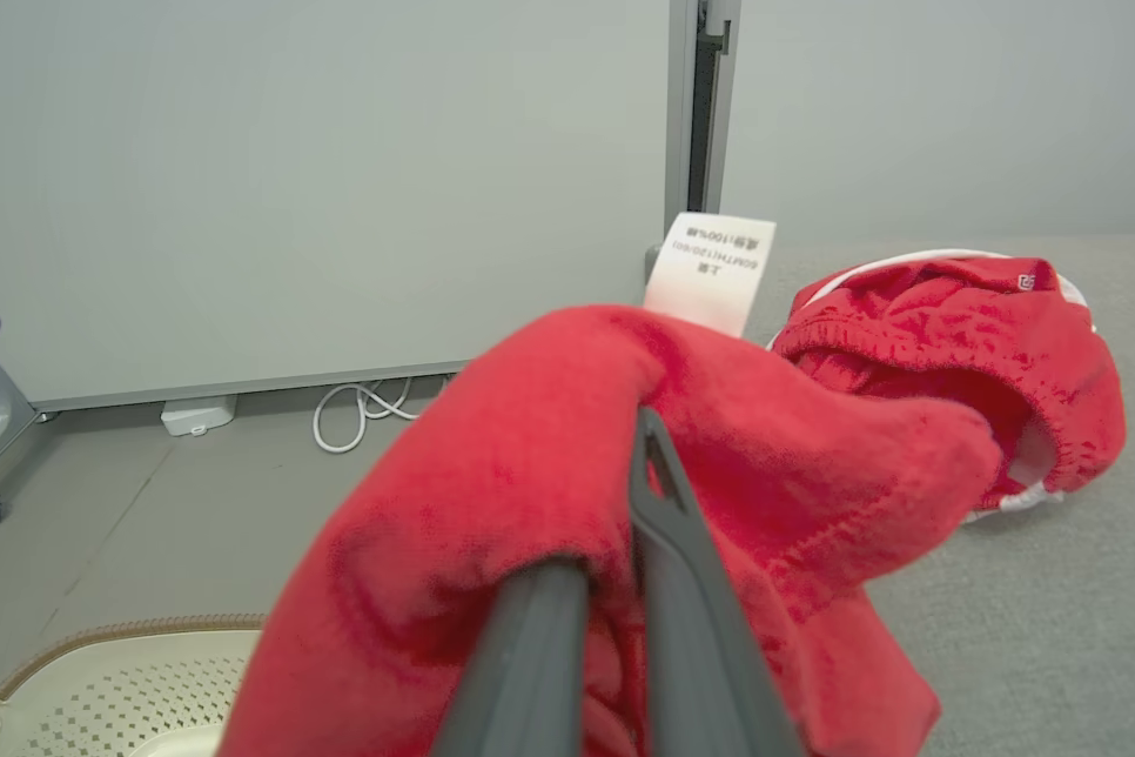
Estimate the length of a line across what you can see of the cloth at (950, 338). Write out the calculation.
Physical size ≈ 15.8 cm
Opposite edges: (859, 265), (1108, 466)
Size in pixels = √((1108 − 859)² + (466 − 265)²) = 320 px
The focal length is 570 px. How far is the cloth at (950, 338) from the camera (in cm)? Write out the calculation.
Distance = focal length × physical size ÷ size in pixels = 570 × 15.8 ÷ 320 = 28.1 cm
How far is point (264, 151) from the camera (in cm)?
63.9
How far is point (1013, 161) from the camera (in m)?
0.741
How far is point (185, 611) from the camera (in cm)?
62.6
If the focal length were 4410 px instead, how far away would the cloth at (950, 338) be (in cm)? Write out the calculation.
Distance = focal length × physical size ÷ size in pixels = 4410 × 15.8 ÷ 320 = 217.7 cm
